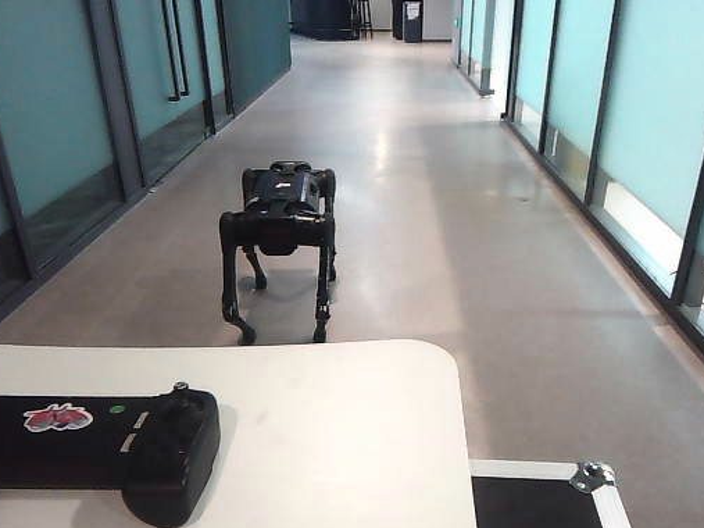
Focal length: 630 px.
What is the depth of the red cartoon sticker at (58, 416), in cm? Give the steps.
Real span ~ 4.3 cm
Endpoints: (26, 418), (90, 415)
Span in the image = sqrt((90 - 26)**2 + (418 - 415)**2) = 64 px
Depth = focal length * real span / span in the image = 630 * 4.3 / 64 = 42.3 cm
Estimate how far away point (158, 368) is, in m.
0.550
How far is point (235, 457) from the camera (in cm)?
45.0
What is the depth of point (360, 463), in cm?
44.4
